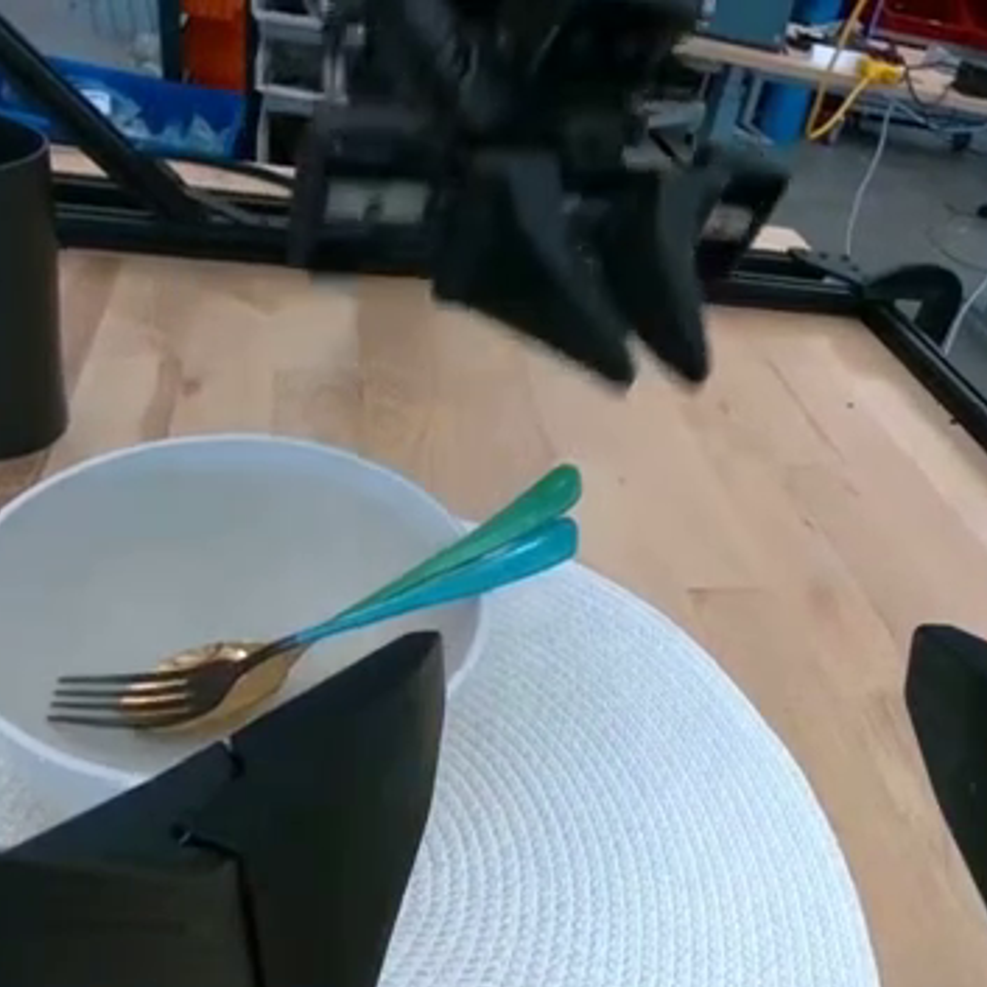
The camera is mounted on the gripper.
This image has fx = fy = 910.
**Question:** If this photo were printed and then turned round through a full circle, which side would the bowl at <199, 541> be on, left or right?
**Answer:** Left

**Question:** Would the test x > width / 2 evaluate to true for the bowl at <199, 541>?
**Answer:** No

